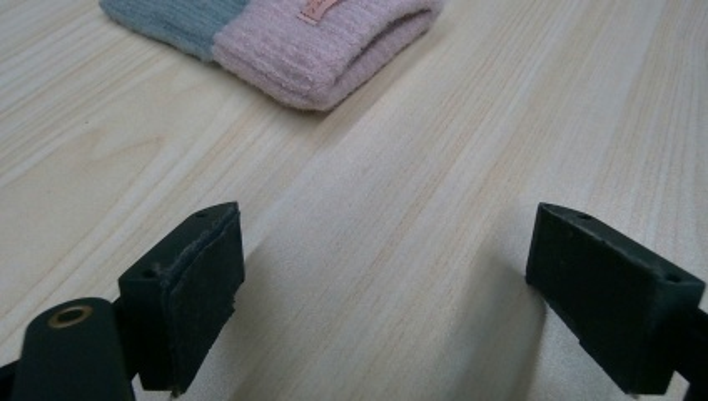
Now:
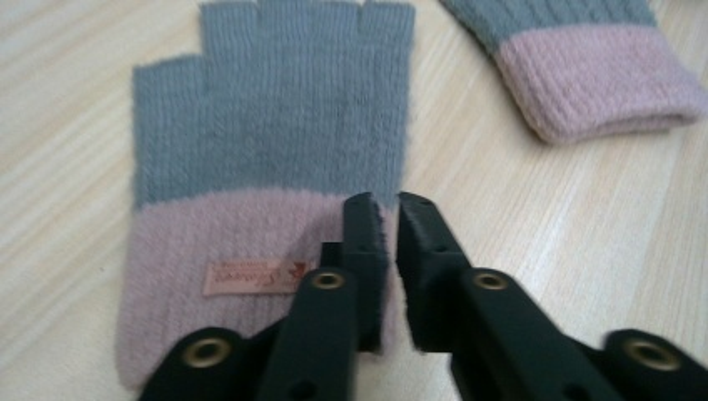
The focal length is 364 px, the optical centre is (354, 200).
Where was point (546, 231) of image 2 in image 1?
[518, 85]
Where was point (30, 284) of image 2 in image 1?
[23, 136]
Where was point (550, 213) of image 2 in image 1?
[521, 71]
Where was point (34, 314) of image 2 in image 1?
[24, 158]
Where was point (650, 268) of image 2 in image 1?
[633, 113]
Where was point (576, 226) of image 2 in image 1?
[550, 81]
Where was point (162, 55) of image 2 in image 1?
out of view
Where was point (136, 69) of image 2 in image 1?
out of view
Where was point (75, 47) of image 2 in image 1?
out of view
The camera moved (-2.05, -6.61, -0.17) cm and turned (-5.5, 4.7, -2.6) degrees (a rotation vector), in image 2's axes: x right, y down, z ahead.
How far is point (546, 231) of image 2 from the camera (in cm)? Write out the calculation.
In image 1: (518, 85)
Lens distortion: small
Without the rotation = (518, 85) rotated by (5.5, -4.7, 2.6) degrees = (494, 57)
Parallax in y = 57 - 231 = -174 px
Pixels from centre = 57 - 200 = -143 px
Depth = (focal length · move down - pixels from centre · move ahead) / parallax = (364 · (-6.61) - (-143) · (-0.17)) / (-174) = (-2406.04 - 24.31) / (-174) = -2430.35 / (-174) = 14.0 cm
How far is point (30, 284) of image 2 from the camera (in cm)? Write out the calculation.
In image 1: (23, 136)
Lens distortion: small
Without the rotation = (23, 136) rotated by (5.5, -4.7, 2.6) degrees = (-41, 75)
Parallax in y = 75 - 284 = -209 px
Pixels from centre = 75 - 200 = -125 px
Depth = (focal length · move down - pixels from centre · move ahead) / parallax = (364 · (-6.61) - (-125) · (-0.17)) / (-209) = (-2406.04 - 21.25) / (-209) = -2427.29 / (-209) = 11.6 cm
